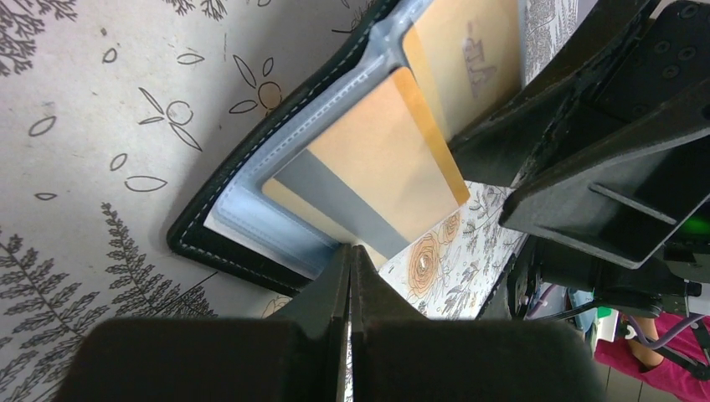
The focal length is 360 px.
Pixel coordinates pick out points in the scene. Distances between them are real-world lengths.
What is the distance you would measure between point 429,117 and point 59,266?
11.0cm

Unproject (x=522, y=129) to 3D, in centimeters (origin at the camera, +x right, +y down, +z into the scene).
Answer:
(7.1, -3.2, 15.3)

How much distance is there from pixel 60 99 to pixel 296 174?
0.199ft

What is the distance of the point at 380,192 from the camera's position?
0.14 m

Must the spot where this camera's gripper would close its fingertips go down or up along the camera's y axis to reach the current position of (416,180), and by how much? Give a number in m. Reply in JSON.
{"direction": "up", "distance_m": 0.028}

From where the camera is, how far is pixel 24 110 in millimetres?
72

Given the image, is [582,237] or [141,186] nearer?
[141,186]

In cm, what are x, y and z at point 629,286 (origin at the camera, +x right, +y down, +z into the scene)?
(27.2, 8.2, 35.5)

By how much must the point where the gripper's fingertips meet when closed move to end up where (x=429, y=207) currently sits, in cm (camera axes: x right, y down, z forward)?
(3.4, -1.8, 0.8)

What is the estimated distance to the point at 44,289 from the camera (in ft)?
0.26

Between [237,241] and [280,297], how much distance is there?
0.03 m

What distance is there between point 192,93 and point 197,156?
0.056ft

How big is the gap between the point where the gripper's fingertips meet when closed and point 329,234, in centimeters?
1.6

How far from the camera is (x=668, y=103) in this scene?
12.7cm

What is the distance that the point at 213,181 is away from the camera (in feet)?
0.34

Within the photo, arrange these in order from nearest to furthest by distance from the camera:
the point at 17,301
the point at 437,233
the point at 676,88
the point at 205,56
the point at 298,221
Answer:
1. the point at 17,301
2. the point at 205,56
3. the point at 298,221
4. the point at 676,88
5. the point at 437,233

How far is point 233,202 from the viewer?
10.7 centimetres

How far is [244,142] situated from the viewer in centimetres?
10.9

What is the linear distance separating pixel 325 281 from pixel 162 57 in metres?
0.07

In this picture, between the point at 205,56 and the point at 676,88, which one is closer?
the point at 205,56

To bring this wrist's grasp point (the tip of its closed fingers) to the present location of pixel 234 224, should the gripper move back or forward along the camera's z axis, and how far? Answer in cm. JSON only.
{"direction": "back", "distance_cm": 3.9}

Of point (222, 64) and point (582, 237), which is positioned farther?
point (582, 237)

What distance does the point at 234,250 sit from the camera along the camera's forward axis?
112 millimetres

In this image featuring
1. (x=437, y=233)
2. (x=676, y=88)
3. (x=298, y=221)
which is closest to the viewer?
(x=298, y=221)

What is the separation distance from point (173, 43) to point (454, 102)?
0.09 metres

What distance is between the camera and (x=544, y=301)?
0.49 m

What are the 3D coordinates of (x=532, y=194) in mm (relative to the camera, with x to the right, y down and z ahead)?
(57, -3, 116)
